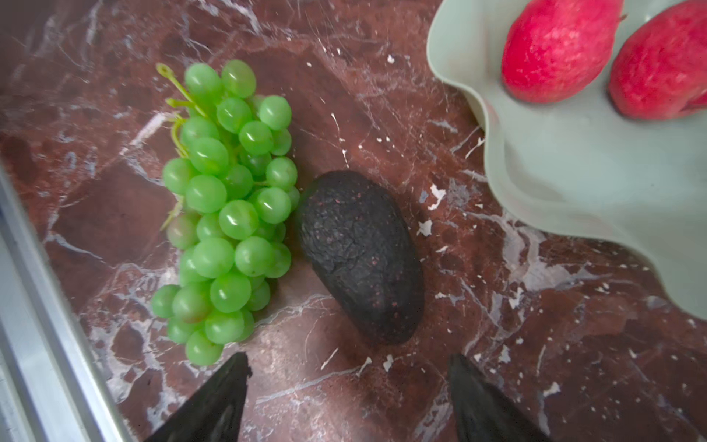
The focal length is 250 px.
What's the 3D distance the dark avocado at (352, 227) to the bowl at (590, 174)?
a) 10.0 cm
b) 6.1 cm
c) 16.4 cm
Answer: c
Camera distance of the dark avocado at (352, 227)?
a) 11.4 cm
b) 5.9 cm
c) 22.1 cm
d) 42.9 cm
Answer: a
For my lab report, what is the width of the dark avocado at (352, 227)?
a) 7.0 cm
b) 4.6 cm
Answer: b
Work out how long the dark avocado at (352, 227) is.
a) 8.4 cm
b) 14.3 cm
Answer: a
How far away from the viewer does the bowl sit?
a) 61.2 cm
b) 25.0 cm
c) 39.1 cm
d) 15.9 cm
Answer: d
